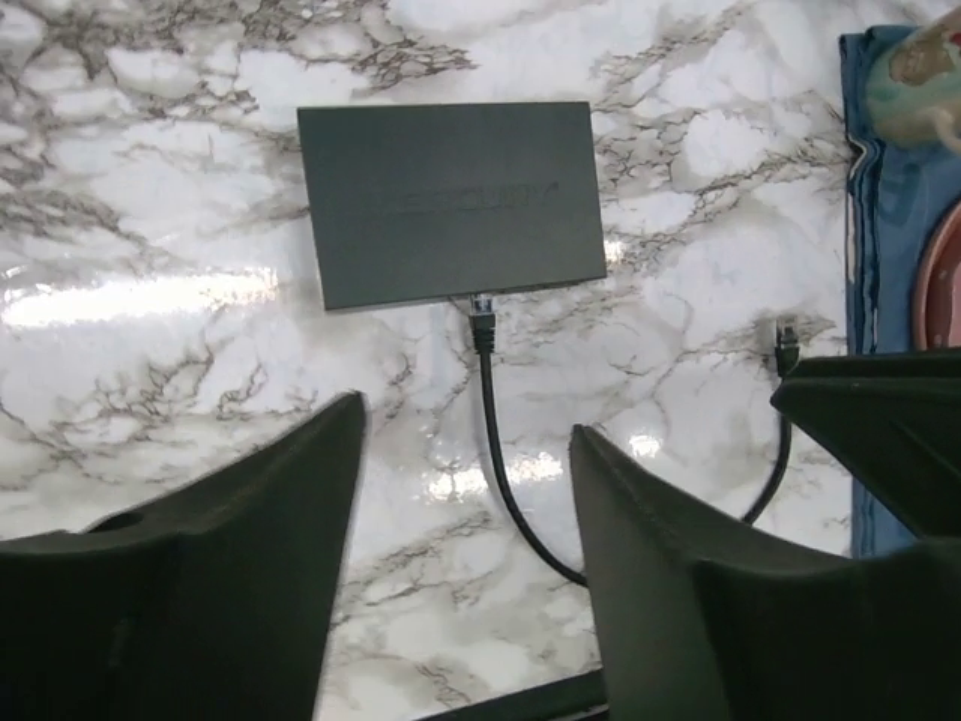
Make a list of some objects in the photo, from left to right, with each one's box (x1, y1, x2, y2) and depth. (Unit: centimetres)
1. blue cloth: [839, 26, 961, 557], 41.5 cm
2. ceramic mug: [865, 8, 961, 155], 37.9 cm

